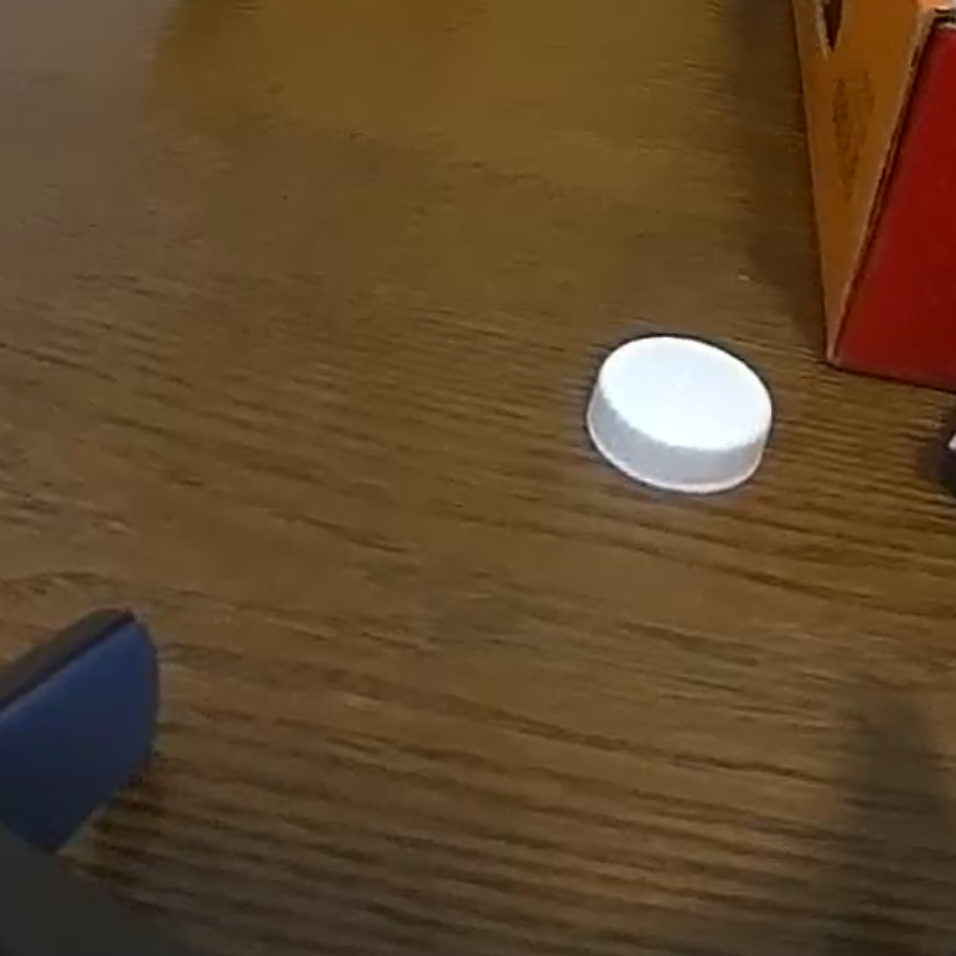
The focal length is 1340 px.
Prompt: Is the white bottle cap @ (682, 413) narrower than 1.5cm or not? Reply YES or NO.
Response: NO

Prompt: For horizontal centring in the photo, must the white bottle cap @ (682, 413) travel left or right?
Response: left

